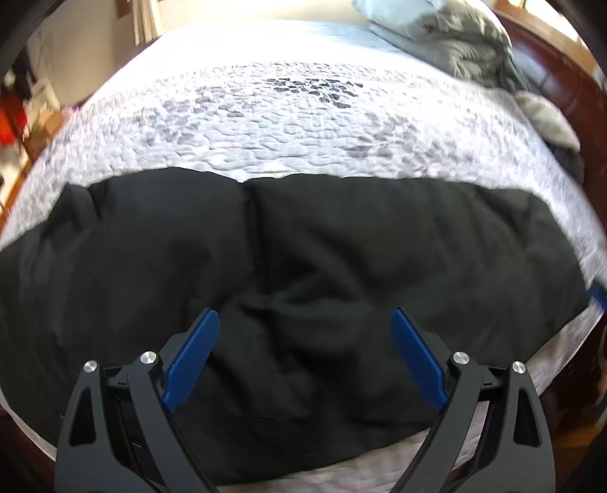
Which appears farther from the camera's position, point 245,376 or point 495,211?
point 495,211

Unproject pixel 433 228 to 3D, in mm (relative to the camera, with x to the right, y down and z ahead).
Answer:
(103, -17, 168)

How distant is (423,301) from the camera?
0.142 meters

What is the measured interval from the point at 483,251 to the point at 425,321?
100 millimetres

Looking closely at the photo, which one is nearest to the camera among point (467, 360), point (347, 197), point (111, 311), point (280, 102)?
point (467, 360)

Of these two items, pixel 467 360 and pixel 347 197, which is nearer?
pixel 467 360

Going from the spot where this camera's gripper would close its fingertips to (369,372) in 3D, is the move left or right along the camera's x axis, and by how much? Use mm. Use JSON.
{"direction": "right", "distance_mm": 37}

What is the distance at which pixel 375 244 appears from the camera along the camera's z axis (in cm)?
15.4

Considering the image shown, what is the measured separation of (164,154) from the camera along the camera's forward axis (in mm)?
225

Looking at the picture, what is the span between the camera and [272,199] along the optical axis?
0.528 ft

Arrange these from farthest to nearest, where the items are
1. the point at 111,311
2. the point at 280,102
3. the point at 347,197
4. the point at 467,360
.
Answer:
the point at 280,102 > the point at 347,197 > the point at 111,311 > the point at 467,360

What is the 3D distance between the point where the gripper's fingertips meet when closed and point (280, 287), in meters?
0.021

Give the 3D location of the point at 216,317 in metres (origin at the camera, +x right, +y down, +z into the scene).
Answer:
(-0.045, 0.035, 0.109)

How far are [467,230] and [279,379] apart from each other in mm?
193

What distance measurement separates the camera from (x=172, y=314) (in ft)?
0.365

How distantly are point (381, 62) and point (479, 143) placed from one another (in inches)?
16.92

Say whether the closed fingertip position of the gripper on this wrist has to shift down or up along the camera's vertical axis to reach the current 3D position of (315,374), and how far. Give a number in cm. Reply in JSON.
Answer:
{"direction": "down", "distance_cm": 3.5}

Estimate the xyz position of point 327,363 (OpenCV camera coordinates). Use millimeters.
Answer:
(12, 64, 120)

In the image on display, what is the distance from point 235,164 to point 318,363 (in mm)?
202

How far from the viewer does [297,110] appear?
0.294 metres

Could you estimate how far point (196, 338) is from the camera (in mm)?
85

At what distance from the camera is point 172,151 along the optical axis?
22.9cm

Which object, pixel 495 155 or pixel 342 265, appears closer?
pixel 342 265

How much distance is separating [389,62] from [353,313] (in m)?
0.781

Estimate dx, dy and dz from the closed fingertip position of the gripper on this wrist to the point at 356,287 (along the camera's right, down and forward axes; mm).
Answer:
(31, -11, 11)

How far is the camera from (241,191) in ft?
0.538

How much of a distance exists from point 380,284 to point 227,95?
373mm
